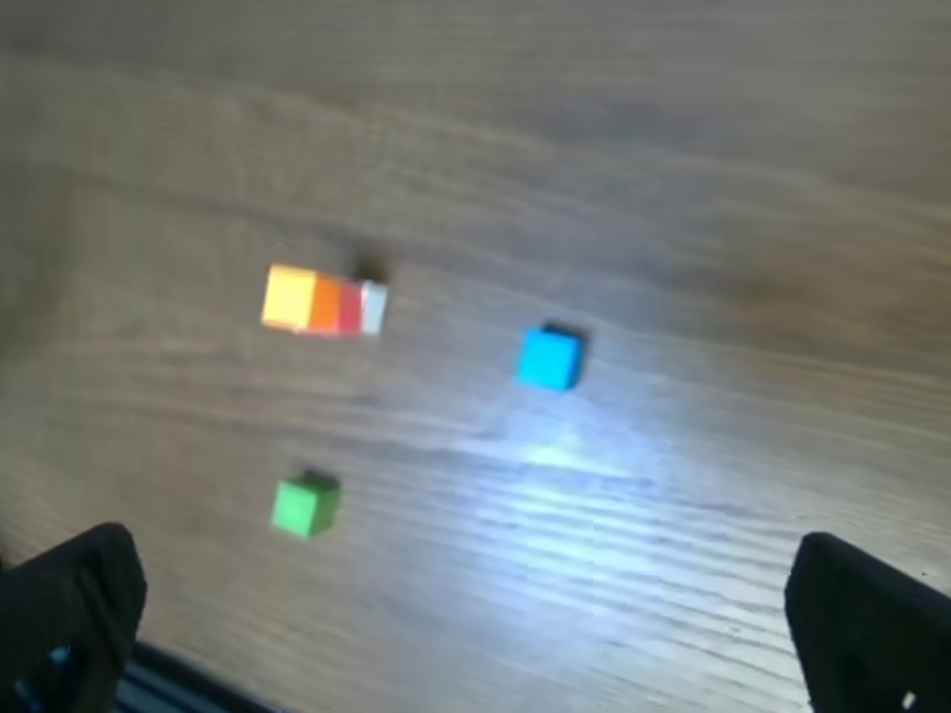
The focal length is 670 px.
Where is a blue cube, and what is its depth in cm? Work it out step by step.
Pixel: (549, 358)
Edges: (523, 352), (579, 366)
Apparent size = sqrt((579 - 523)**2 + (366 - 352)**2) = 58 px
Real size ~ 2.8 cm
Depth = focal length * real size / apparent size = 670 * 2.8 / 58 = 32.3 cm
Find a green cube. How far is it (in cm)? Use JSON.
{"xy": [305, 504], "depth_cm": 38.0}
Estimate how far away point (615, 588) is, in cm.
34.6
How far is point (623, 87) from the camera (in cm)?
35.1
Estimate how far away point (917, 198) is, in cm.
30.7
